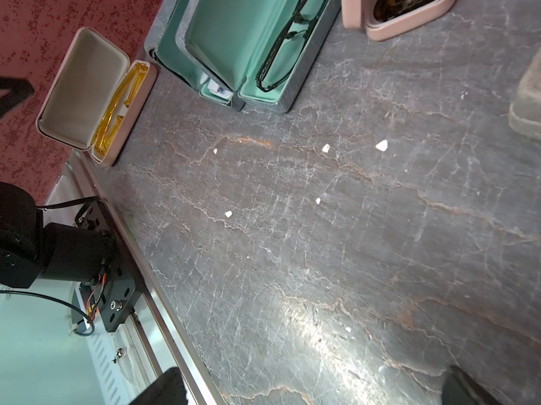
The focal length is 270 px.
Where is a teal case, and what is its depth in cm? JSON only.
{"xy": [214, 38], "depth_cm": 24.4}
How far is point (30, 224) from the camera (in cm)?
27.2
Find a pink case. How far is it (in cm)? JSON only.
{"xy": [396, 23], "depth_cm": 20.6}
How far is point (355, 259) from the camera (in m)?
0.194
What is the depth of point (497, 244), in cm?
15.5
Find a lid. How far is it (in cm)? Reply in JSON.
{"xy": [95, 63], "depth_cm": 40.7}
